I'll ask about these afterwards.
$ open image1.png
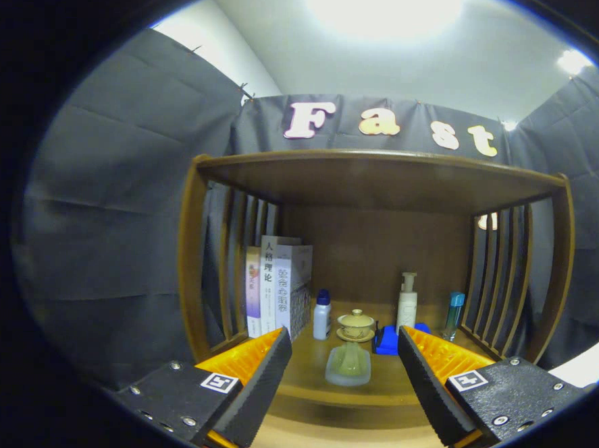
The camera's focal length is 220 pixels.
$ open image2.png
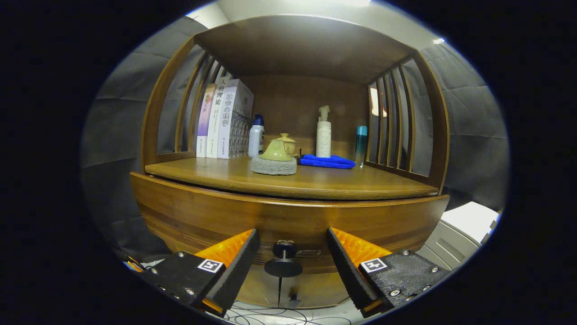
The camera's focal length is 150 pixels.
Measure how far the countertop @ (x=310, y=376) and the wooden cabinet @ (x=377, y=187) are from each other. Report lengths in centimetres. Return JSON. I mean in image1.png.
{"value_cm": 38.5}
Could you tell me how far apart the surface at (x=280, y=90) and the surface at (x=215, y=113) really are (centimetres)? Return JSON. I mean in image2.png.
{"value_cm": 26.5}
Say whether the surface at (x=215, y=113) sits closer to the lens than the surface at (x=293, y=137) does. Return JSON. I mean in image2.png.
{"value": true}
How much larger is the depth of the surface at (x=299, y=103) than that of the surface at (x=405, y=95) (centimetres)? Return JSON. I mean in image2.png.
{"value_cm": 22.4}
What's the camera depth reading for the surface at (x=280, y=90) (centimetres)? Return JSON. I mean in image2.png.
{"value_cm": 46.2}
